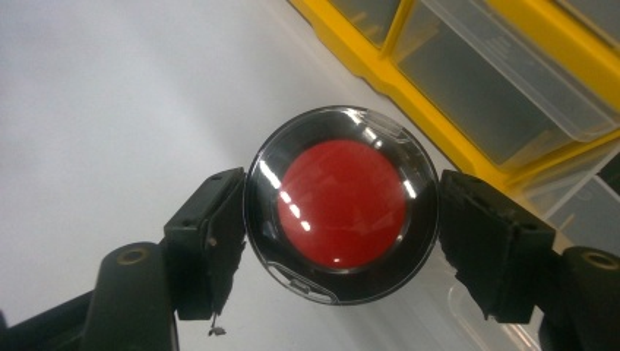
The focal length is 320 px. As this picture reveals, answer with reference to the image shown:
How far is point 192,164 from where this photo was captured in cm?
22.4

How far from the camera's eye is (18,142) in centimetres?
22.1

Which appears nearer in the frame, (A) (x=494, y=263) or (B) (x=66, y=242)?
(A) (x=494, y=263)

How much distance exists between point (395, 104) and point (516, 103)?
93 millimetres

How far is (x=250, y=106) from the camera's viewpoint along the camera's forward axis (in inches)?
9.50

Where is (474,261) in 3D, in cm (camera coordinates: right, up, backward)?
(4.0, -2.1, -7.6)

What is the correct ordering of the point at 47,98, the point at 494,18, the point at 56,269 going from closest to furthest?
1. the point at 494,18
2. the point at 56,269
3. the point at 47,98

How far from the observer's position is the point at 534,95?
0.147m

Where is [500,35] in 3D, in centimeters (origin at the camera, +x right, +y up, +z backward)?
(8.9, 6.5, -14.7)

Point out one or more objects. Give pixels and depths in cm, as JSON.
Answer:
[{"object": "red round button", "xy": [341, 204], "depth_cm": 8.3}]

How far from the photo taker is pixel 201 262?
6.6 centimetres

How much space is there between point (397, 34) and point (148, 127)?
0.185m

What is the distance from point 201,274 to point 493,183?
0.658 ft

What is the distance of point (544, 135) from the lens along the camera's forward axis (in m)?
0.167

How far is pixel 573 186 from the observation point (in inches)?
5.30

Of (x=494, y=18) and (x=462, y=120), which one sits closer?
(x=494, y=18)

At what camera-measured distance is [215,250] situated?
0.071m

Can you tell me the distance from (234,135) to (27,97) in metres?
0.156
